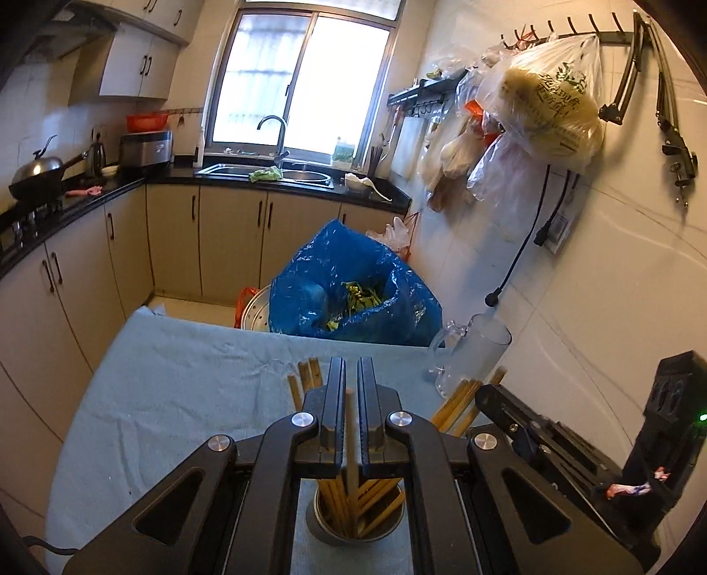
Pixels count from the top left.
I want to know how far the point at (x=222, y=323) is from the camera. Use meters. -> 1.411
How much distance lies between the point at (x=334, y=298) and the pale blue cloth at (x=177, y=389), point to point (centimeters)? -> 50.1
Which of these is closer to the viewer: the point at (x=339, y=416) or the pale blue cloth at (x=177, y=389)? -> point at (x=339, y=416)
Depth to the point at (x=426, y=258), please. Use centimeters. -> 108.4
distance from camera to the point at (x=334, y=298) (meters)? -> 0.759
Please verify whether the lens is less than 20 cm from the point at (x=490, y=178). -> Nope
